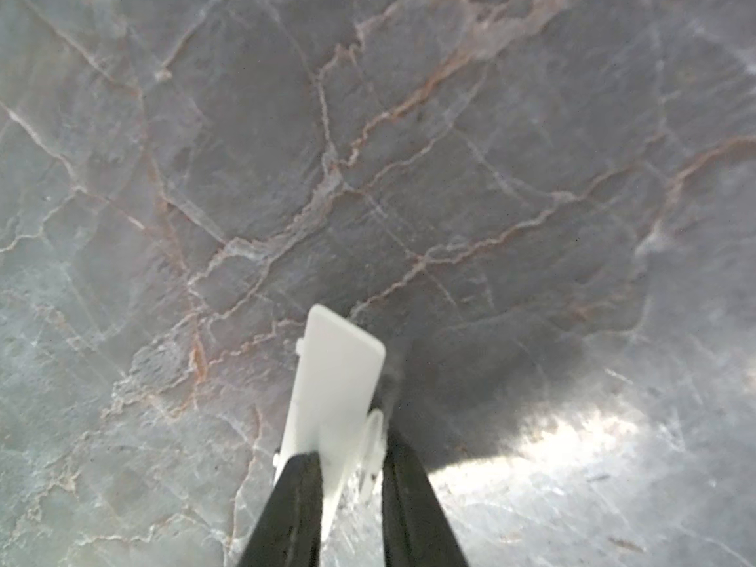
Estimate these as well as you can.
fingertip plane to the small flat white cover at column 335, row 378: 1 centimetre
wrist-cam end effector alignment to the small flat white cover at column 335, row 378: 0 centimetres left, 2 centimetres up
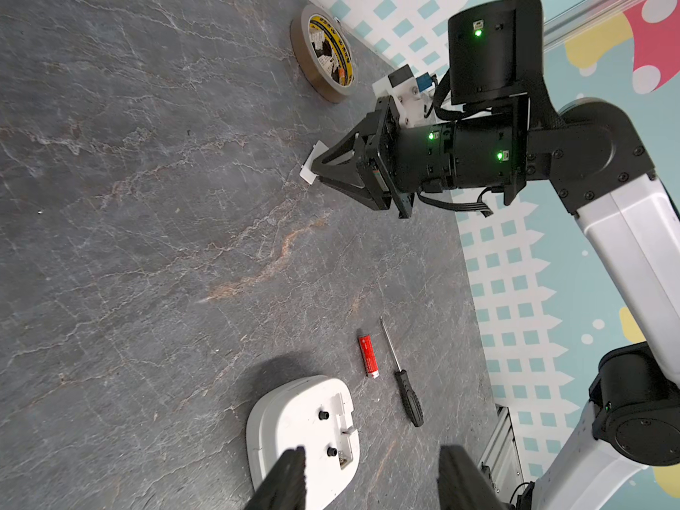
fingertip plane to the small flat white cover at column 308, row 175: 31 centimetres
